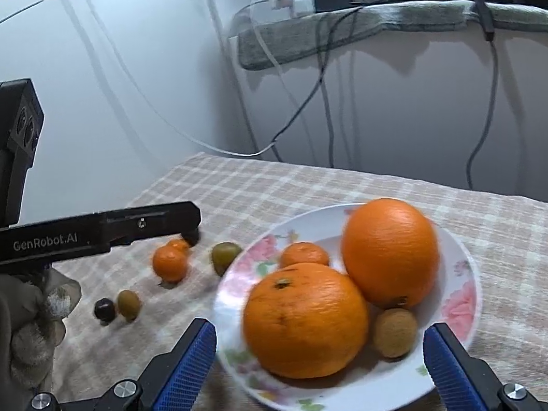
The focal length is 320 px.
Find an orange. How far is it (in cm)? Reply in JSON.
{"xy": [304, 317], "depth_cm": 15.7}
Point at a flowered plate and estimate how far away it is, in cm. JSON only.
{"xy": [373, 387], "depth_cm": 16.0}
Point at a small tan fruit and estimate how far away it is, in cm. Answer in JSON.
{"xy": [393, 331], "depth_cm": 17.2}
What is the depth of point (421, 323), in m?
0.193
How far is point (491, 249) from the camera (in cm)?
24.2
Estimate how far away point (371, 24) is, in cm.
37.0
